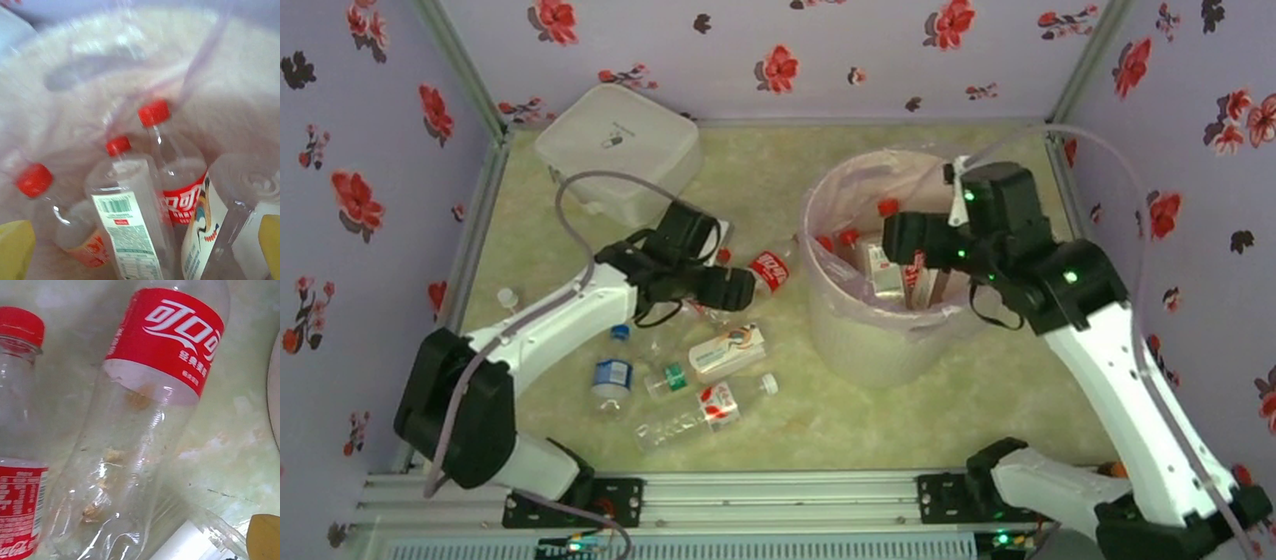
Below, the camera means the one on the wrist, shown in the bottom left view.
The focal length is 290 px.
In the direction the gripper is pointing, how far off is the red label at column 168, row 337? about 8.5 centimeters
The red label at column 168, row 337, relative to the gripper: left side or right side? right
